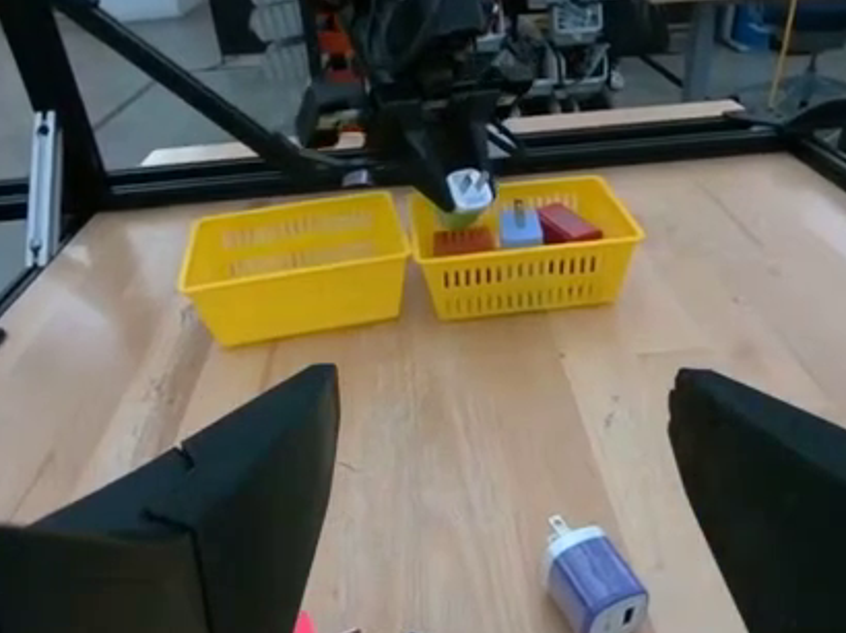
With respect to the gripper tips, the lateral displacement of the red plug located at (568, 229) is 80 mm to the right.
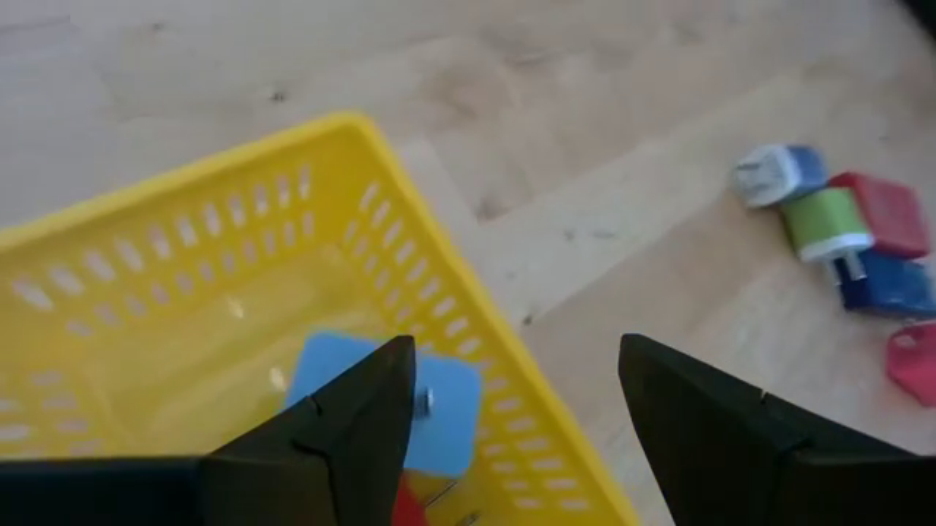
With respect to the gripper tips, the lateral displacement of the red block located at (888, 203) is 235 mm to the right.
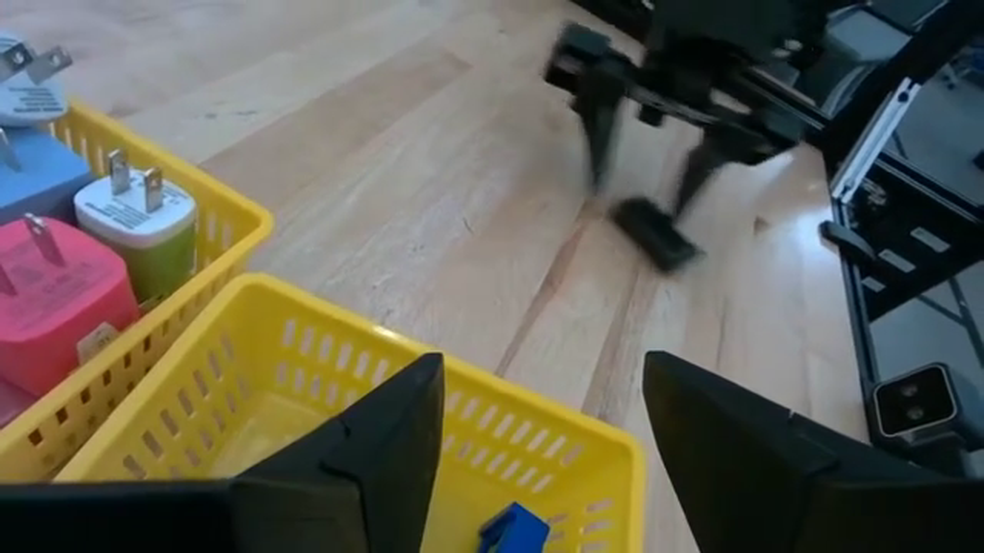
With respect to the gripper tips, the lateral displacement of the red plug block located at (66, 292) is 126 mm to the left.
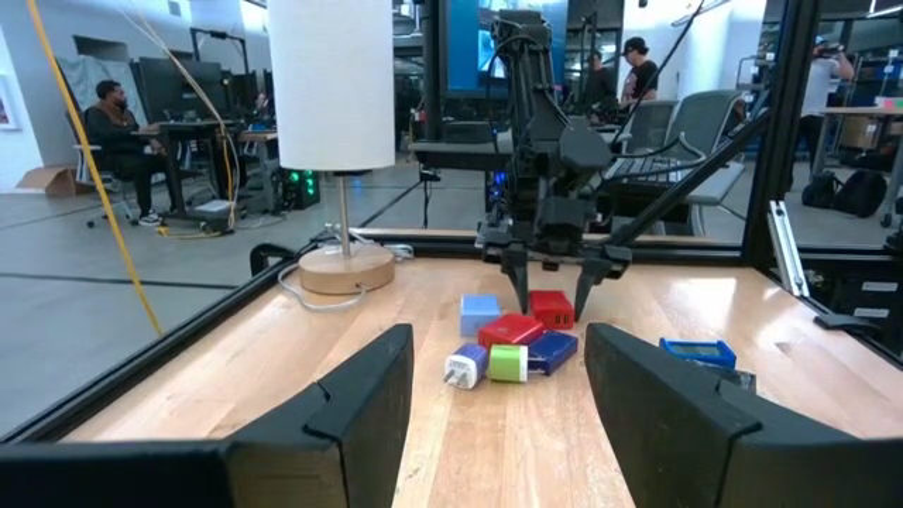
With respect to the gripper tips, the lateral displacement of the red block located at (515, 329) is 50 mm to the right.
